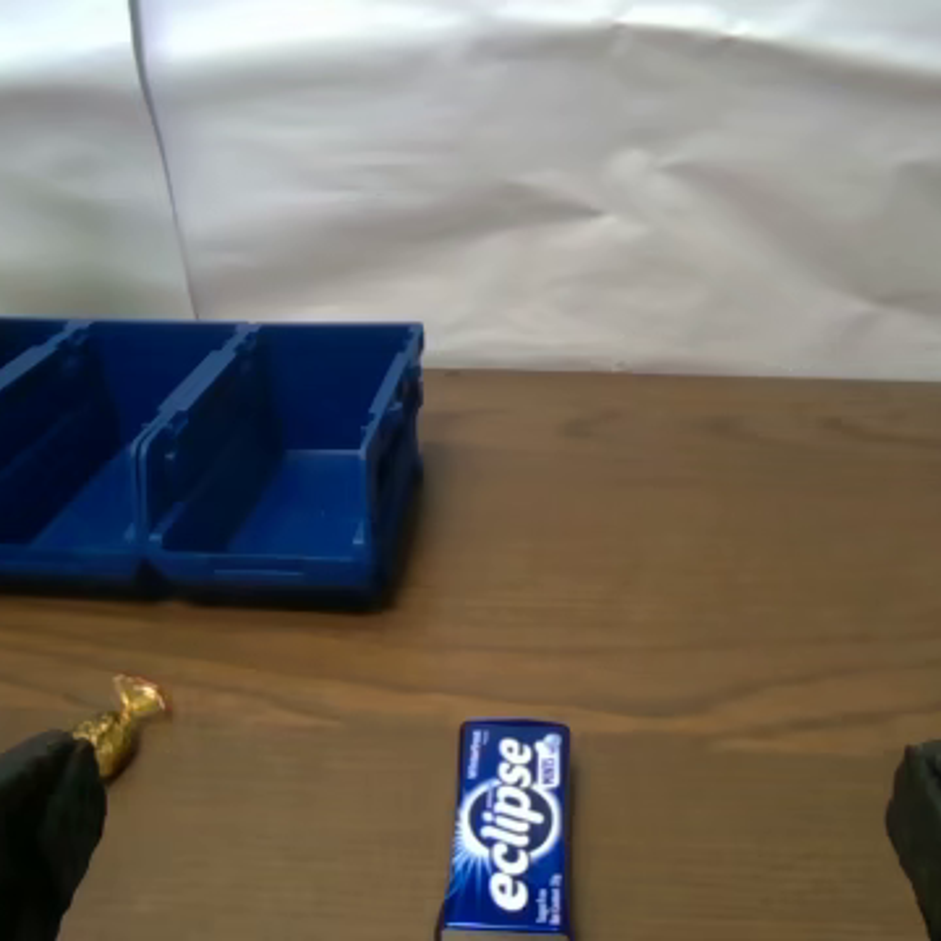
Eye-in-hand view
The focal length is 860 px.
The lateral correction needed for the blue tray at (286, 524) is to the left.
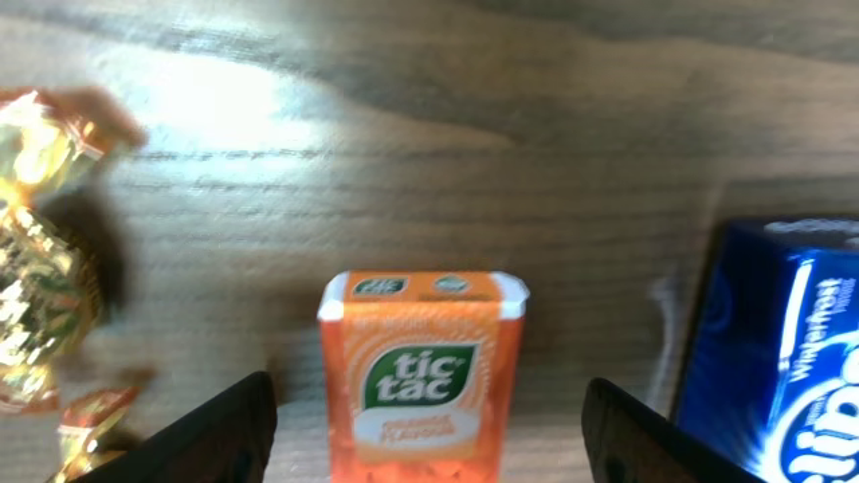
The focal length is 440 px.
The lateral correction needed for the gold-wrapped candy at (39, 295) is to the left.
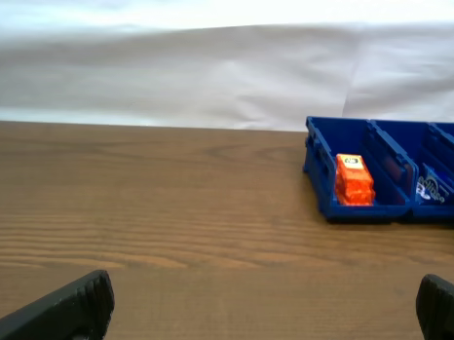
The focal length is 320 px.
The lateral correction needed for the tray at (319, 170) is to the right.
